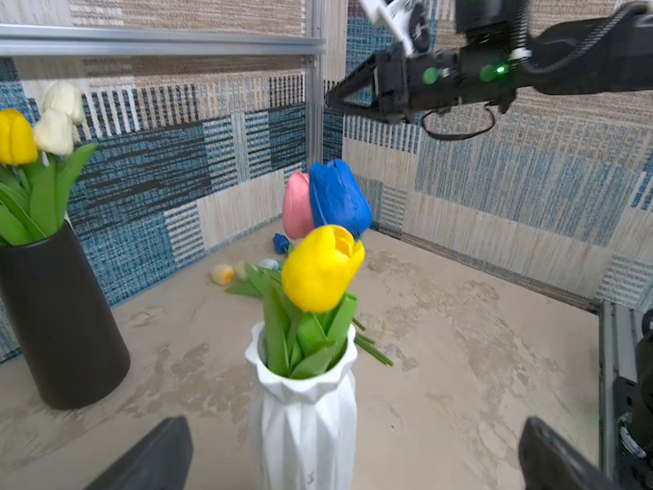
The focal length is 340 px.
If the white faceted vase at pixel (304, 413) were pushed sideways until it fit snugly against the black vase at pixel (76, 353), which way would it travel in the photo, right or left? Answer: left
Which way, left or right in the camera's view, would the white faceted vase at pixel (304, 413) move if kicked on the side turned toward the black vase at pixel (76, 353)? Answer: right
